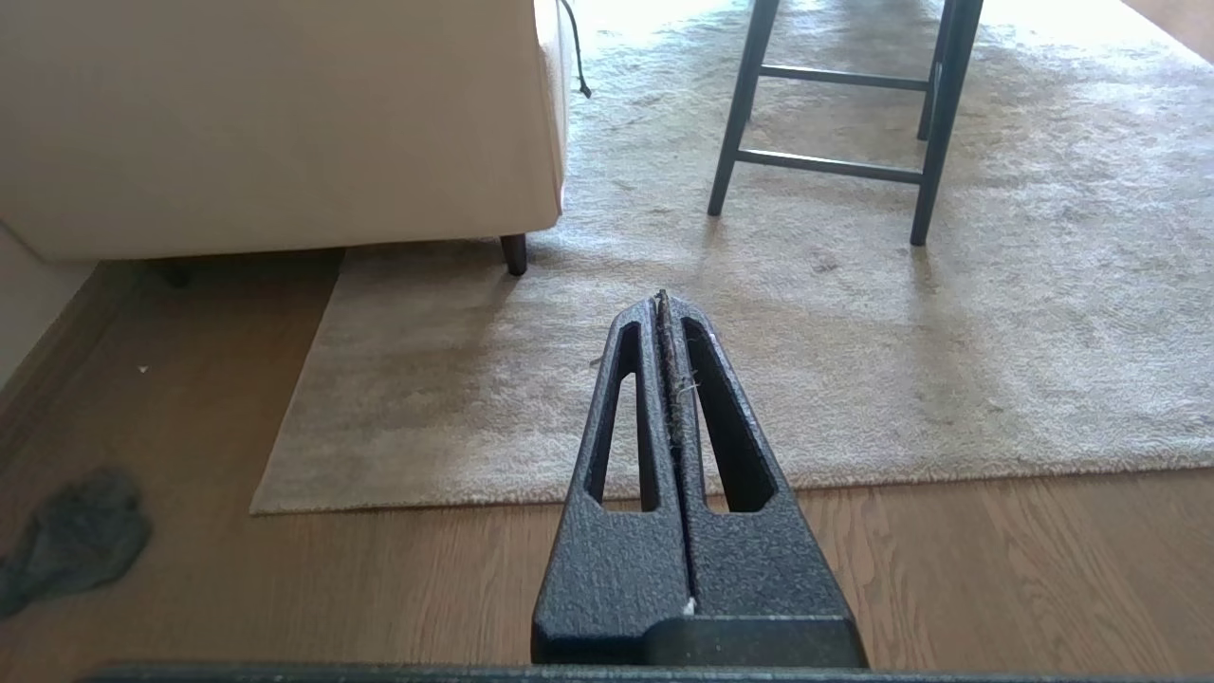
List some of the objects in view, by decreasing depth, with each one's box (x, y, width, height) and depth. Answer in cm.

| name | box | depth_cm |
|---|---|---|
| beige rug | [252, 0, 962, 512] | 98.0 |
| dark stool | [708, 0, 275, 246] | 93.2 |
| gray cloth | [0, 468, 152, 150] | 83.5 |
| beige sofa | [0, 0, 571, 273] | 81.0 |

